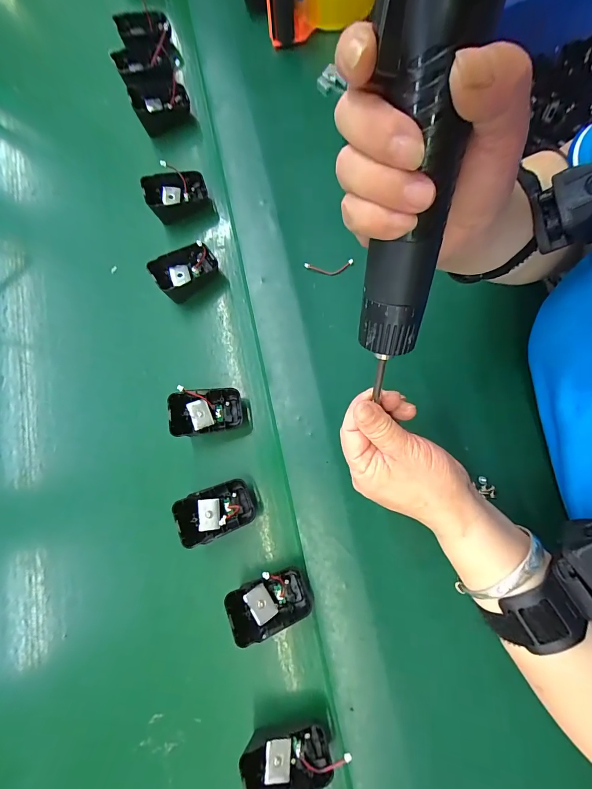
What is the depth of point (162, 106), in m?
0.438
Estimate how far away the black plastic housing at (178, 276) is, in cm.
40.1
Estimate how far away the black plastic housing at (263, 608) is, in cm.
30.9
